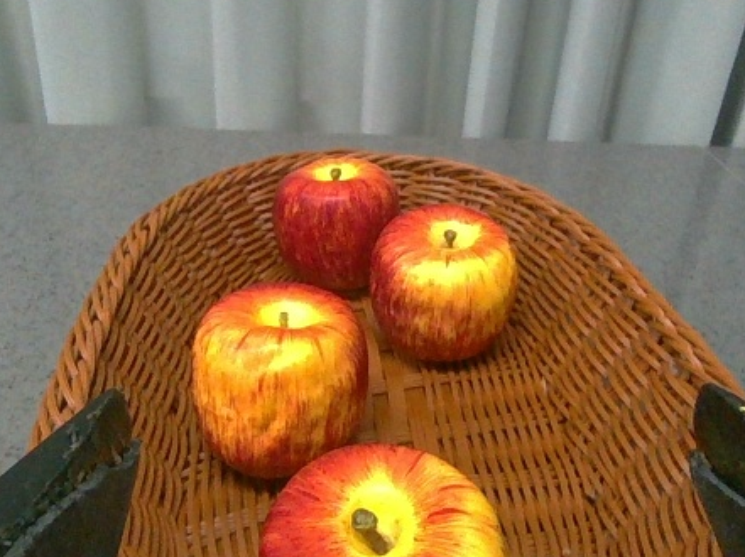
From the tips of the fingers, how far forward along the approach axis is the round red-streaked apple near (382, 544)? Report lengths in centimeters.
3.4 cm
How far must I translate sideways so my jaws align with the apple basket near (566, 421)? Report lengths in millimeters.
92 mm right
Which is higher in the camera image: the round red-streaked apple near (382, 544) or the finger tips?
the finger tips
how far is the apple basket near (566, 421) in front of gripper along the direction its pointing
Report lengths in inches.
5.6 in
